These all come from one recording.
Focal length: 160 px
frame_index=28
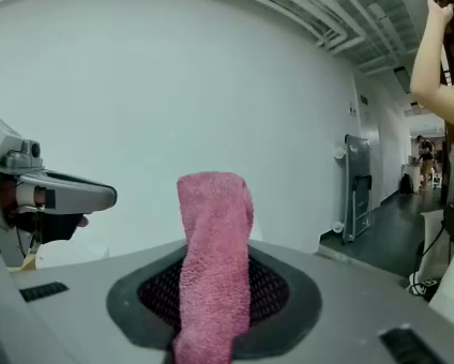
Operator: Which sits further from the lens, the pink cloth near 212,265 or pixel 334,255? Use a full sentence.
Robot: From the camera's viewpoint, the farther of pixel 334,255 and the pink cloth near 212,265 is pixel 334,255.
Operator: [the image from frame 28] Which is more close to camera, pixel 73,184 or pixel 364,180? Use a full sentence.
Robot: Weighing pixel 73,184 against pixel 364,180 for camera distance, the nearer is pixel 73,184.
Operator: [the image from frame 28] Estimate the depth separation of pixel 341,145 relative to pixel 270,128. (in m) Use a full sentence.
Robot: With pixel 270,128 set to zero depth, pixel 341,145 sits at 0.48 metres.
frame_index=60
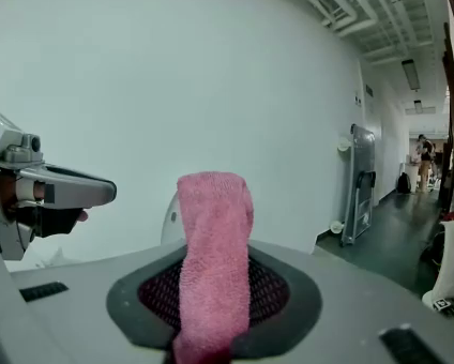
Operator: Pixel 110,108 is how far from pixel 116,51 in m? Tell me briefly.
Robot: The estimated distance from pixel 110,108 to pixel 116,51 is 0.29 metres.
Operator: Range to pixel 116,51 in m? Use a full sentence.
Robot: From where the picture was taken, pixel 116,51 is about 0.50 metres away.
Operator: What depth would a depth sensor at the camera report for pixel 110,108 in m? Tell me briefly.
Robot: The camera is separated from pixel 110,108 by 0.56 metres.
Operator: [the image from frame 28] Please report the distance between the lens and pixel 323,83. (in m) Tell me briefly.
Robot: Pixel 323,83 lies at roughly 1.49 metres from the camera.
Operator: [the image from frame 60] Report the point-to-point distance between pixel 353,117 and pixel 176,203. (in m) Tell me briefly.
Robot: The distance of pixel 353,117 from pixel 176,203 is about 2.07 metres.
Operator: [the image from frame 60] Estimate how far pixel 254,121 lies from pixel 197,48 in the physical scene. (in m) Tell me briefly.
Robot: The 3D distance between pixel 197,48 and pixel 254,121 comes to 0.53 metres.
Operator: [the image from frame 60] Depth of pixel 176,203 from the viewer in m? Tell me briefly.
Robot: The depth of pixel 176,203 is 0.71 metres.
